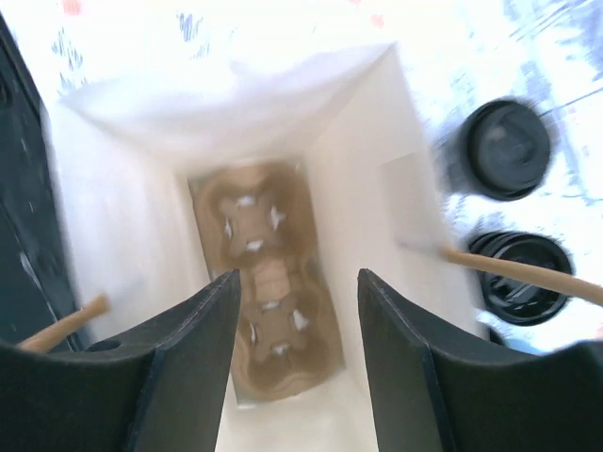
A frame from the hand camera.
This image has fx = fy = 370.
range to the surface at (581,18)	43.3cm
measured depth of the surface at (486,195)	31.8cm
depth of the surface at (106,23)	36.1cm
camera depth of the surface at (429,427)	6.8cm
